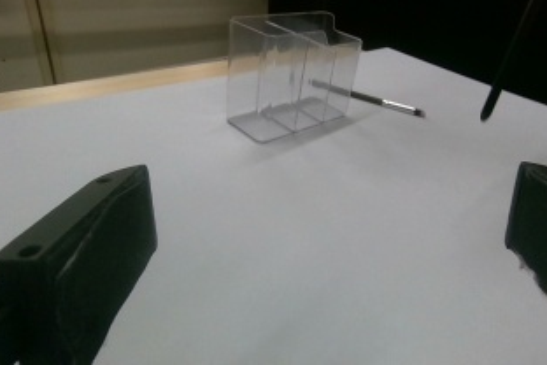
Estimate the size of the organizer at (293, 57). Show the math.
Actual size ~ 12.8 cm
Edges: (228, 77), (353, 77)
Size in pixels = 353 - 228 = 125 px
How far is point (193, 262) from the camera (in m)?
0.22
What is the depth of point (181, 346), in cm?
18.0
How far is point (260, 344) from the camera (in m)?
0.19
